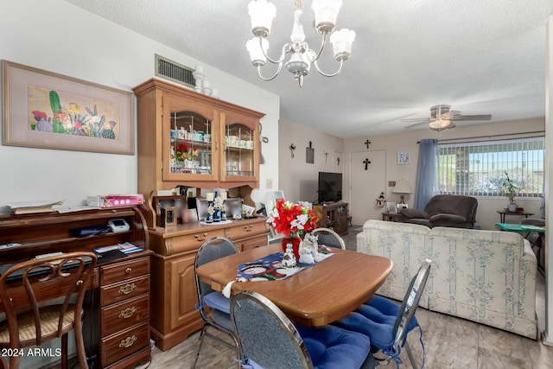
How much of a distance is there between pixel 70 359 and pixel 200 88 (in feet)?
7.73

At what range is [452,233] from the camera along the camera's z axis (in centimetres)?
234

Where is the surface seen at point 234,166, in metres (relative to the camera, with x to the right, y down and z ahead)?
(-0.44, -0.19, 2.69)

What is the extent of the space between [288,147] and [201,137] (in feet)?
9.80

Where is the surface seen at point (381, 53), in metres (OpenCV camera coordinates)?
(1.02, -1.28, 2.48)

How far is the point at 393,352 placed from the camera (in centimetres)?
129

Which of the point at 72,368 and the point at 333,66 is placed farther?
the point at 333,66

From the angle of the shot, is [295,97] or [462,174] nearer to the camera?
[295,97]

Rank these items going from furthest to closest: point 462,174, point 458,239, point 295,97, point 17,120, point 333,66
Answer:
point 462,174
point 295,97
point 333,66
point 458,239
point 17,120

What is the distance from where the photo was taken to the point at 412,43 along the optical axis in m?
2.31

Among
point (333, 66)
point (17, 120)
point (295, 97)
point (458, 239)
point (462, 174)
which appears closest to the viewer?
point (17, 120)

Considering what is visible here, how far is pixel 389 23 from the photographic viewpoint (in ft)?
6.61

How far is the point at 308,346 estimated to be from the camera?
48.0 inches

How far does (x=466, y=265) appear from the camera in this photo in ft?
7.49

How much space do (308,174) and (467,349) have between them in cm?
418

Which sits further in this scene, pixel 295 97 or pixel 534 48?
pixel 295 97

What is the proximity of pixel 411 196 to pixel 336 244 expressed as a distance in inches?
193

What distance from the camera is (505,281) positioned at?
2.12 m

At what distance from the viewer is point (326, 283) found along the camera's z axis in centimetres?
138

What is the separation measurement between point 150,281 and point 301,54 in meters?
2.00

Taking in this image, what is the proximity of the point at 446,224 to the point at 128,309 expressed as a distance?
198 inches

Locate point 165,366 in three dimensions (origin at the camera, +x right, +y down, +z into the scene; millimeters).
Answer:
(-775, 1272, 1774)

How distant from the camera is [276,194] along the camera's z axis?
11.6 ft
